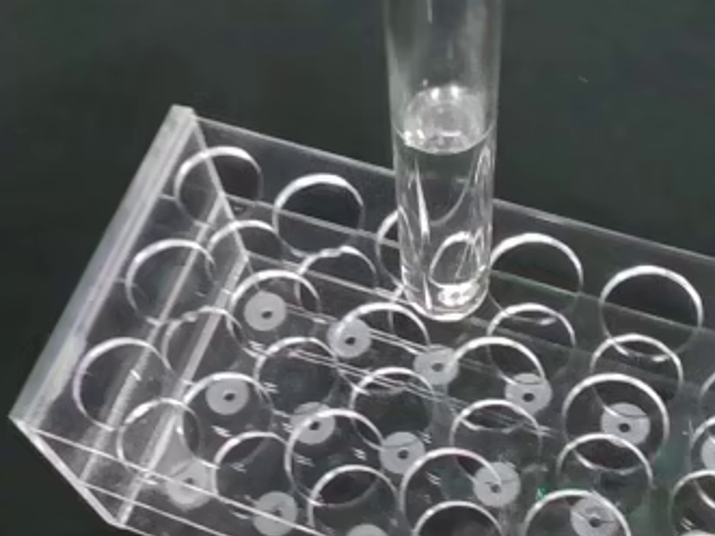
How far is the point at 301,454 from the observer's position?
32.5 cm

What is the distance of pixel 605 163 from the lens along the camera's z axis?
358mm

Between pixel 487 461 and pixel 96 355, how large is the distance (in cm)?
10.1

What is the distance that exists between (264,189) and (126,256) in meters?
0.033

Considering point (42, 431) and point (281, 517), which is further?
point (281, 517)

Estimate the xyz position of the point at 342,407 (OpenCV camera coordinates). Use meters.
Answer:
(-0.004, 0.035, 0.329)

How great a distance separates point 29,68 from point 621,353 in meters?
0.196

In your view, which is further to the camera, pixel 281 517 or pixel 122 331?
pixel 281 517

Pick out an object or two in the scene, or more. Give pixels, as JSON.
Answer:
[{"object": "test tube", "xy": [441, 158]}, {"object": "clear rack", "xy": [251, 403]}]

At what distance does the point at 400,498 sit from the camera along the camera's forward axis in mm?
318

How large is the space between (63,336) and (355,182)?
0.070m

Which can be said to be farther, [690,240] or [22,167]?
[22,167]

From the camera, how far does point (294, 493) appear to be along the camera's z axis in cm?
32.1

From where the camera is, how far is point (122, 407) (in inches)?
11.45

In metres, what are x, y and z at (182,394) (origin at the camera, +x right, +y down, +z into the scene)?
(-0.044, 0.032, 0.329)

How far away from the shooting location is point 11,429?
0.340 m

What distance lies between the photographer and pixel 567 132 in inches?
14.30

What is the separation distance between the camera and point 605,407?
320 millimetres
